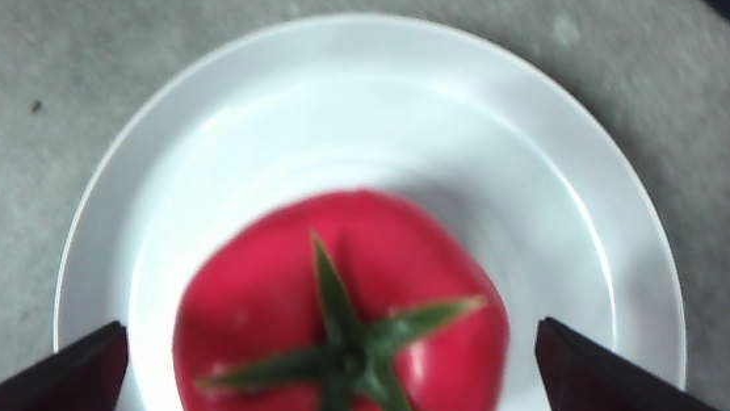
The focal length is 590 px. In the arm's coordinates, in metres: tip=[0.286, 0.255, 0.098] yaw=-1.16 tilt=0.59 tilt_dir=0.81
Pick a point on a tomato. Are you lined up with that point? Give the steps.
Tomato: at (342, 402)
Going straight down, the gripper lands at: (339, 337)
Gap right in the image ≈ 0.000 m
Gap up in the image ≈ -0.013 m
Image right, in the arm's axes = (cos(yaw), sin(yaw)) = (cos(-1.16), sin(-1.16)) = (0.399, -0.917)
Image up, in the arm's axes = (-sin(yaw), cos(yaw)) = (0.917, 0.399)
Move = gap right · image right + gap up · image up = 0.000 · (0.399, -0.917) + (-0.013) · (0.917, 0.399) = (-0.012, -0.005) m
Goal = tip + move = (0.286, 0.255) + (-0.012, -0.005) = (0.274, 0.250) m
Distance to move = √((-0.012)² + (-0.005)²) = 0.013 m
Lined up (within 0.02 m)? 0.013 < 0.02, so yes
